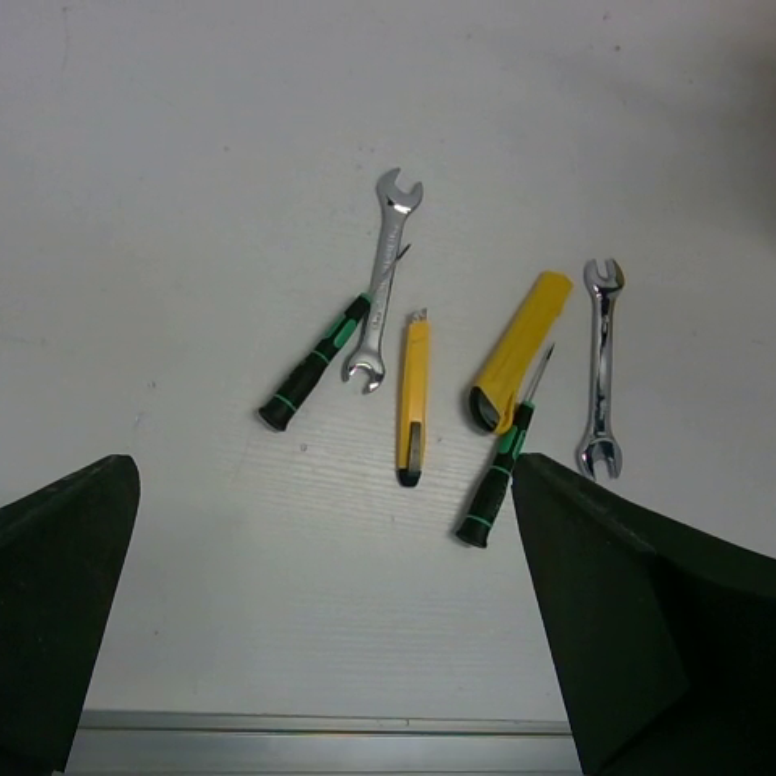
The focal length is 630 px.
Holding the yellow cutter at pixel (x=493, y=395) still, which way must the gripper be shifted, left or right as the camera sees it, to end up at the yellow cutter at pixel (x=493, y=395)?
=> Right.
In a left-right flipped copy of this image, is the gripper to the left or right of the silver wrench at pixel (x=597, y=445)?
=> Right.
